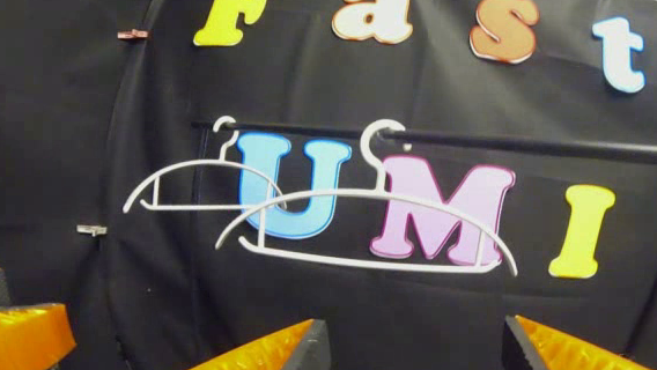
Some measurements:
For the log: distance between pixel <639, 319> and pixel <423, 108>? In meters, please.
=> 1.057 meters
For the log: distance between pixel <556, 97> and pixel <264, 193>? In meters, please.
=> 0.880 meters
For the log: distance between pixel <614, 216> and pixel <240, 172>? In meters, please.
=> 1.107 meters
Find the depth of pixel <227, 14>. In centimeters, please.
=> 103.4 centimeters
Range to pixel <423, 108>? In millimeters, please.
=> 936 millimeters
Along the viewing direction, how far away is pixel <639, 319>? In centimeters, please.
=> 81.8 centimeters
